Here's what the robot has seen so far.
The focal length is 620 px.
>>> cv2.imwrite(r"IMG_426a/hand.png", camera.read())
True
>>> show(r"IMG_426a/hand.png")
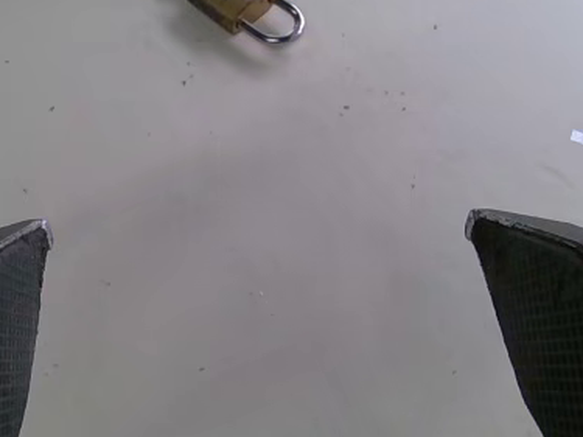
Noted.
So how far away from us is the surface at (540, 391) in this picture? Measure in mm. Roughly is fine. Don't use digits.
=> Eighty-eight millimetres
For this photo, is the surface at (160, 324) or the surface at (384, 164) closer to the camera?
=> The surface at (160, 324)
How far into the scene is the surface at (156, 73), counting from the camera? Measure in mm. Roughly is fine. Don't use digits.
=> One hundred ninety-four millimetres
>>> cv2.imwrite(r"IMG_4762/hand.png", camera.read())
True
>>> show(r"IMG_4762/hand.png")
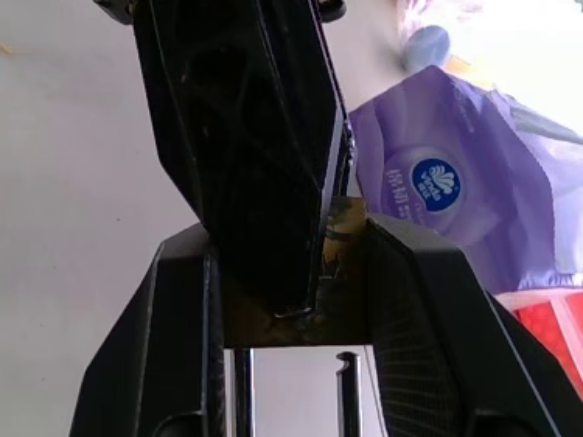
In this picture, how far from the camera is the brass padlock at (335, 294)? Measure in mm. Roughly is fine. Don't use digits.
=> Ninety-three millimetres
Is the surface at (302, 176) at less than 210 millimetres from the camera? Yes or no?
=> Yes
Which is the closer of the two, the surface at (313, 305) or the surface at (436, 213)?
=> The surface at (313, 305)
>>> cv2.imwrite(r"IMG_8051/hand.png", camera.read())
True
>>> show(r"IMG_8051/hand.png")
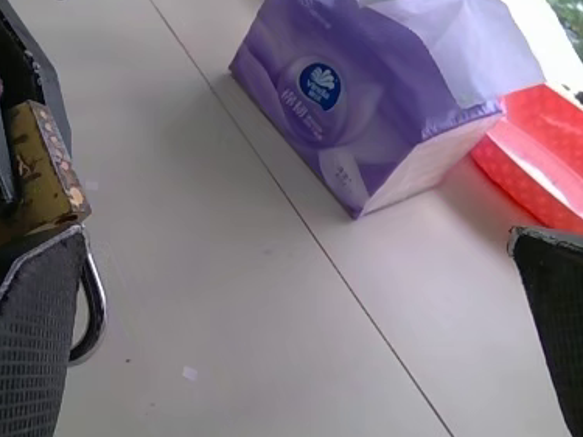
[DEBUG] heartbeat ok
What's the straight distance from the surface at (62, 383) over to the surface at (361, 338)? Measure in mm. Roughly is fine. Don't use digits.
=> Two hundred twelve millimetres
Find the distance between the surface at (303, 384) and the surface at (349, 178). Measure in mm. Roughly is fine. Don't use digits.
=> One hundred twenty-one millimetres
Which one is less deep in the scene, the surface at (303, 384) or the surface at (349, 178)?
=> The surface at (303, 384)
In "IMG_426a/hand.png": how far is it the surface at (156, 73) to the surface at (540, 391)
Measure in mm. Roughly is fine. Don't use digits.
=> One hundred forty-eight millimetres
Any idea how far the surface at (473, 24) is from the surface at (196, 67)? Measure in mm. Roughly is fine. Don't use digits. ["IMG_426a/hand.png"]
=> Ninety-seven millimetres
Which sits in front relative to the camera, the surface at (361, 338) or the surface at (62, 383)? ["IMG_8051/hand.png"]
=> The surface at (62, 383)
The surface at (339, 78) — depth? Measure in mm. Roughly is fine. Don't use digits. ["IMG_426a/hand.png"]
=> Two hundred three millimetres
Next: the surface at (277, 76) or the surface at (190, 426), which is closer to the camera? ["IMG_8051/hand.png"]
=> The surface at (190, 426)
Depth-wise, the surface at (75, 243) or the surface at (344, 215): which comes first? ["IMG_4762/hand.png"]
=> The surface at (344, 215)
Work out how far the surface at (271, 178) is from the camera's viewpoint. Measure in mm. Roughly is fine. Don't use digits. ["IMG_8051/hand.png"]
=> Three hundred twenty-nine millimetres
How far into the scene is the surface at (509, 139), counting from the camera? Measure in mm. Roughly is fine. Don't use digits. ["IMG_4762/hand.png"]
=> Three hundred ten millimetres
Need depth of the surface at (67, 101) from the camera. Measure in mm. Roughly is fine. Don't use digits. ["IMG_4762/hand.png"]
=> Two hundred nine millimetres
